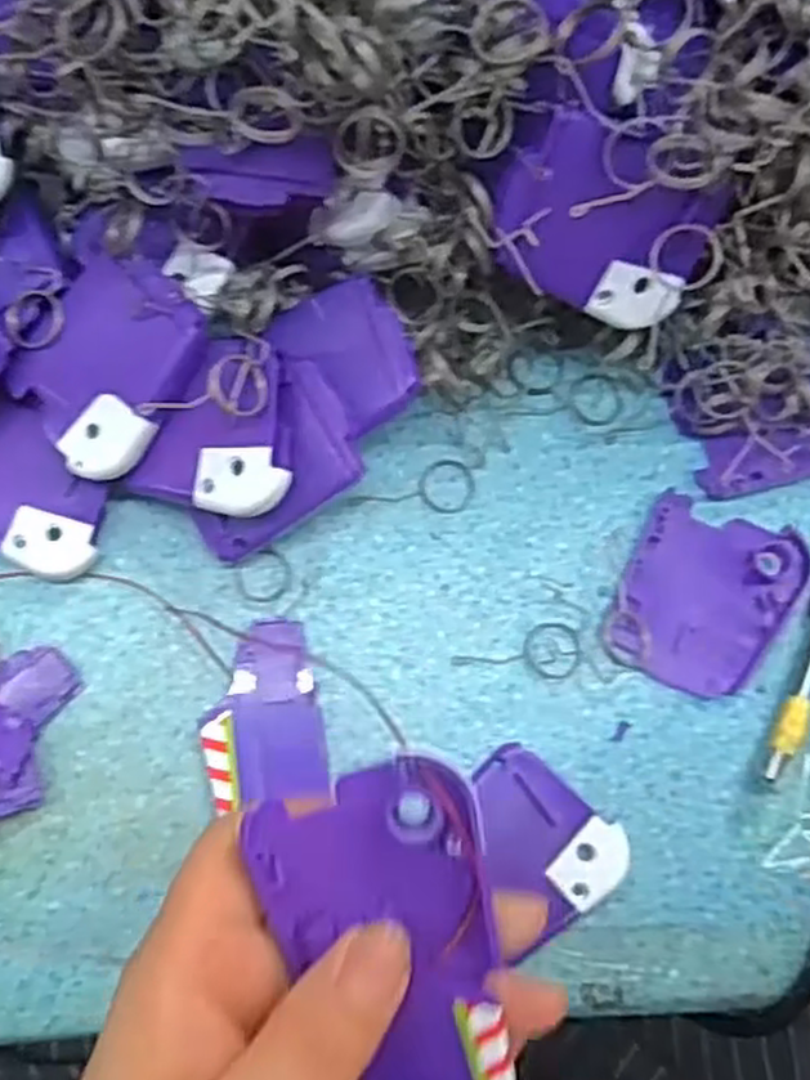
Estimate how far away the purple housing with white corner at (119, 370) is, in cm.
30.1
